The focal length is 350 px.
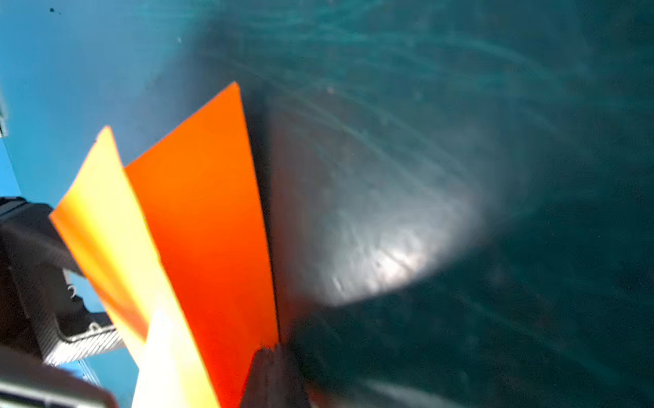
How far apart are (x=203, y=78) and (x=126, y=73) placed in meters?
0.05

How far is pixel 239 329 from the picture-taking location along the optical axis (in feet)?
0.27

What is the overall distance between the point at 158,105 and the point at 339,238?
0.07m

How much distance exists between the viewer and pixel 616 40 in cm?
3.7

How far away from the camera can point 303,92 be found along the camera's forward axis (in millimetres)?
62

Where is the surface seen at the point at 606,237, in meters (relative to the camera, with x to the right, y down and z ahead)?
(0.030, 0.003, 0.044)

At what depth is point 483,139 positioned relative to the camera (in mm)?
48

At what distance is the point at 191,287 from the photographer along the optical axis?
71 millimetres

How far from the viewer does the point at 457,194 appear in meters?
0.05

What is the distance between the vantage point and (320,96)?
2.37 inches

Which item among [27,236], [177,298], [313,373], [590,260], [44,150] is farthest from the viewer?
[44,150]

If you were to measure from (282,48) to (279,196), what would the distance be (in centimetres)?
2.9

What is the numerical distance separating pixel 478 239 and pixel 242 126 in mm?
46

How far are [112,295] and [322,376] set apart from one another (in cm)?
6.2

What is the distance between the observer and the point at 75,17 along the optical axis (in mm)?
118

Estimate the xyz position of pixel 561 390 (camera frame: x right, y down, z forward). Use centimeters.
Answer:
(3.0, 2.3, 5.4)

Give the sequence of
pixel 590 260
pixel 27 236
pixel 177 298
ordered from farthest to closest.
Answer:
pixel 27 236, pixel 177 298, pixel 590 260

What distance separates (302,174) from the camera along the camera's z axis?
7.0 centimetres

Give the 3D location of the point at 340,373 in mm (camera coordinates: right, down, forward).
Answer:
(2, 35, 84)

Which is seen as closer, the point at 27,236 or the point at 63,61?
the point at 27,236

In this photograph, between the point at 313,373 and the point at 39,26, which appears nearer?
the point at 313,373

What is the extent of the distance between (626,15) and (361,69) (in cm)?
2.9

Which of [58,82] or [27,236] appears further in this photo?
[58,82]
